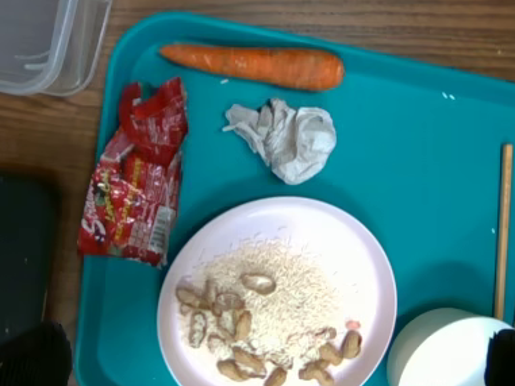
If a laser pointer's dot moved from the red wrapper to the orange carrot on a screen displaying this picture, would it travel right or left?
right
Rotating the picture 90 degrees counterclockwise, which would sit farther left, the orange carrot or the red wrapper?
the orange carrot
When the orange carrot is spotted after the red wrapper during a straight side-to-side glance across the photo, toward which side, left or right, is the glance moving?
right
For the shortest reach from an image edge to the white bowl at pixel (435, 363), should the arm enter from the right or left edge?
right
